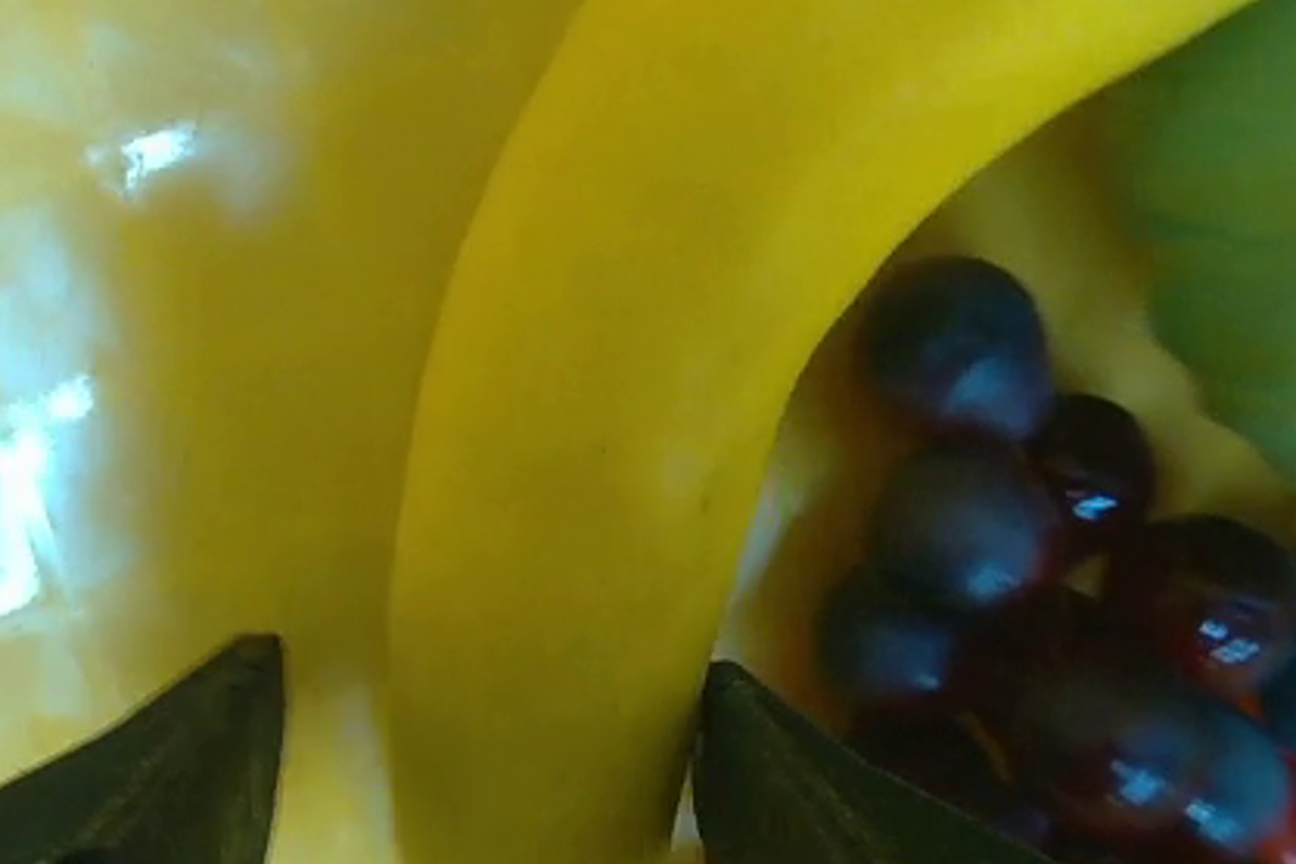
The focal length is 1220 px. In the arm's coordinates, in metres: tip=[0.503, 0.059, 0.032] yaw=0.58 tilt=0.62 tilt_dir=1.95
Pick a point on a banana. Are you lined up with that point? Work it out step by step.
Banana: at (719, 237)
Going straight down, the gripper lands at: (482, 677)
Gap right in the picture ≈ 0.014 m
Gap up in the picture ≈ 0.054 m
Picture right, in the arm's axes = (cos(yaw), sin(yaw)) = (cos(0.58), sin(0.58)) = (0.836, 0.548)
Picture up, in the arm's axes = (-sin(yaw), cos(yaw)) = (-0.548, 0.836)
Move = gap right · picture right + gap up · picture up = 0.014 · (0.836, 0.548) + 0.054 · (-0.548, 0.836) = (-0.018, 0.053) m
Target = tip + move = (0.503, 0.059) + (-0.018, 0.053) = (0.485, 0.112) m
Distance to move = √((-0.018)² + 0.053²) = 0.056 m
Lined up (within 0.02 m)? 0.056 ≥ 0.02, so no
